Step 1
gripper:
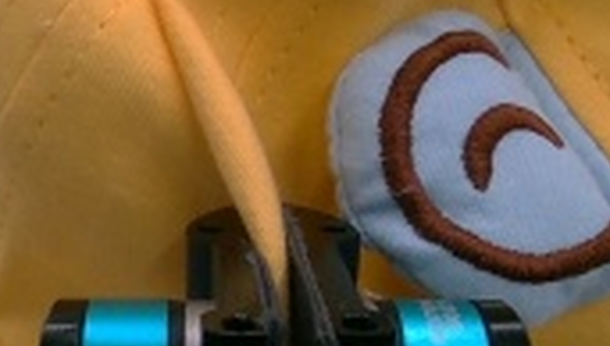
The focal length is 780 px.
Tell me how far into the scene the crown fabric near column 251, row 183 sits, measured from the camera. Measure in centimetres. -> Around 9.5 cm.
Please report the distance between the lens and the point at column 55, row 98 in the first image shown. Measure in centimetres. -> Around 10.1 cm.
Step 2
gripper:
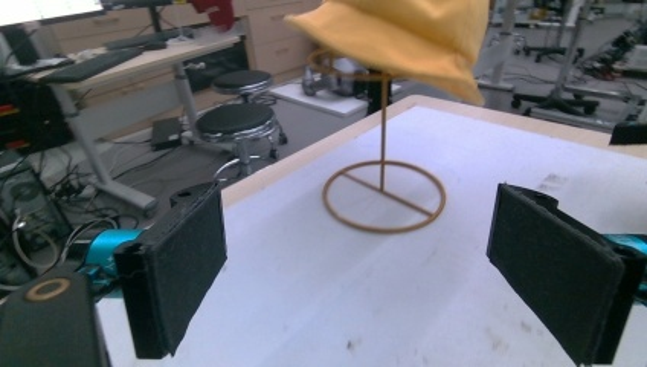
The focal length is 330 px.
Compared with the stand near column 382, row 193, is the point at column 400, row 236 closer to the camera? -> Yes.
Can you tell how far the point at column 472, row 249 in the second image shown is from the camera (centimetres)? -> Around 34.6 cm.
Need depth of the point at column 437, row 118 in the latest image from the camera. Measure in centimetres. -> Around 63.2 cm.
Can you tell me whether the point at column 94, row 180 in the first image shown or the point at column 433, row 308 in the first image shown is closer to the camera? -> The point at column 433, row 308 in the first image shown.
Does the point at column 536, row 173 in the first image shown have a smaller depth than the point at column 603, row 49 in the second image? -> Yes.
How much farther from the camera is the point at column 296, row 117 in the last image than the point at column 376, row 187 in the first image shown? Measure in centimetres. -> 224.2 cm.
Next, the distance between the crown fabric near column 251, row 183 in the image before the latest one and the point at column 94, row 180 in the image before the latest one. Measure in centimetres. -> Around 2.7 cm.
